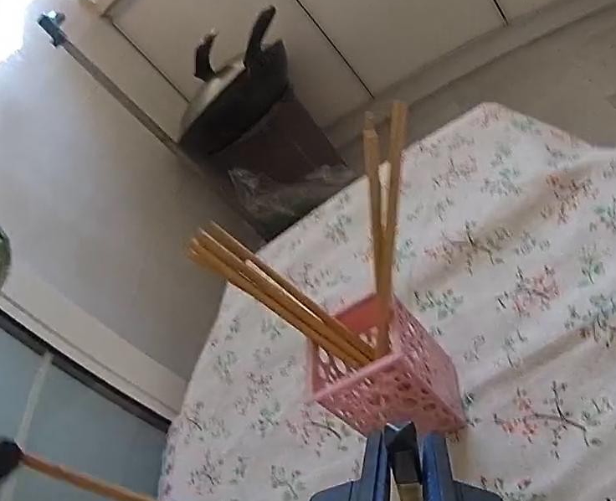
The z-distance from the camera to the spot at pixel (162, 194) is 108.2 centimetres.
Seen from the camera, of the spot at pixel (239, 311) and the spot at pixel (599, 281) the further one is the spot at pixel (239, 311).
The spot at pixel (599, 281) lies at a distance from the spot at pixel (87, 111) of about 100.0 centimetres.
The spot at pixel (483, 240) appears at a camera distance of 45.6 centimetres.
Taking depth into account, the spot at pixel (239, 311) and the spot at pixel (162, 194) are 51.9 centimetres apart.
